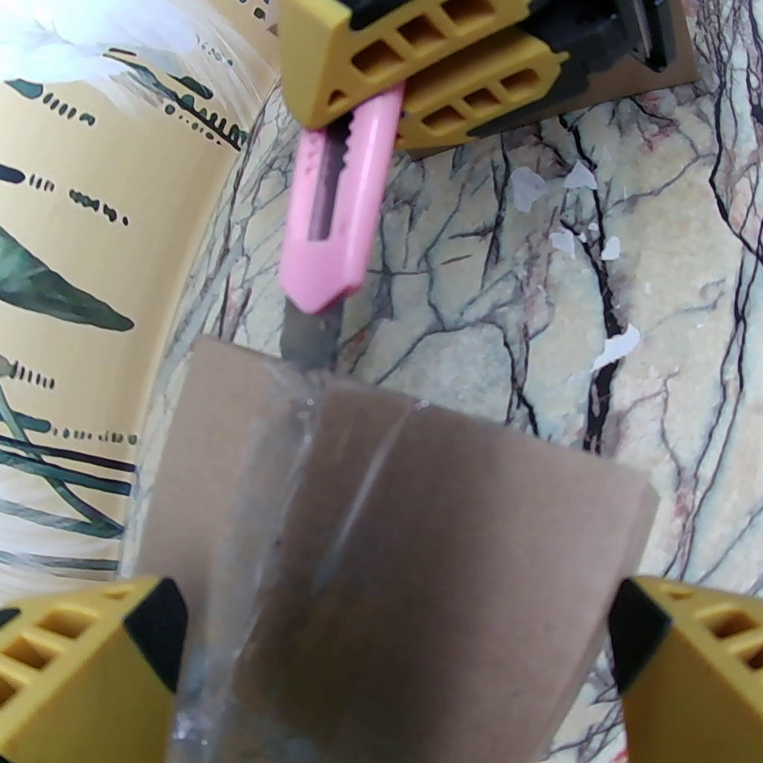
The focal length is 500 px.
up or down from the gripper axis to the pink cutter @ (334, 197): up
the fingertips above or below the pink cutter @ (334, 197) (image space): below
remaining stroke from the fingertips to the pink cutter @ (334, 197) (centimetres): 6.2
